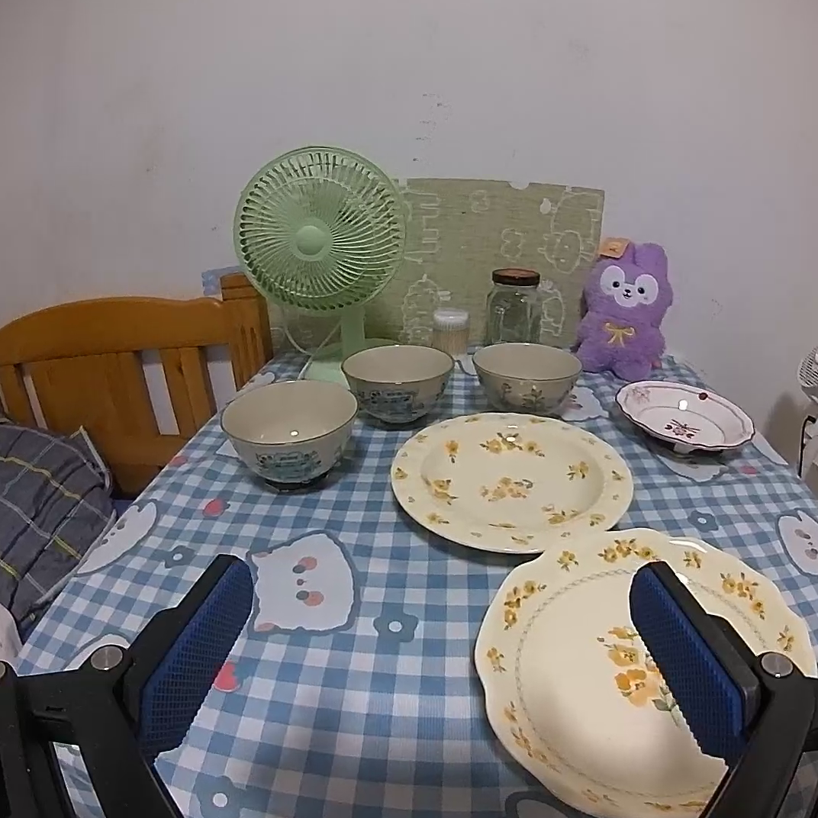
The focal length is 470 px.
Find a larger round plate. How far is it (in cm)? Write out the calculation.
Pixel: (511, 484)
Edge pixels: (390, 472), (632, 494)
Span in the image = √((632 - 390)² + (494 - 472)²) = 243 px
Real span ≈ 20.3 cm
Depth = focal length × real span / span in the image = 470 × 20.3 / 243 = 39.3 cm
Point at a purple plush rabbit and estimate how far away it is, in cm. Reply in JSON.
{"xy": [622, 339], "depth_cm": 64.4}
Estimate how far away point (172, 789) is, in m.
0.164
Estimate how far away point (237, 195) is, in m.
0.669
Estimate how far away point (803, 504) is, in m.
0.377
